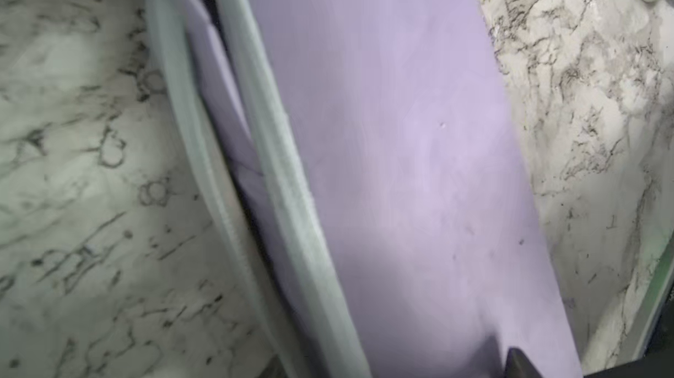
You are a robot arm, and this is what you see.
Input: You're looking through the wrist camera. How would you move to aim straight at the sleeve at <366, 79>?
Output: Left 0.5 centimeters / up 6.8 centimeters.
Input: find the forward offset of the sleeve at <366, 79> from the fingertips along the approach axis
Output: 1.1 centimeters.
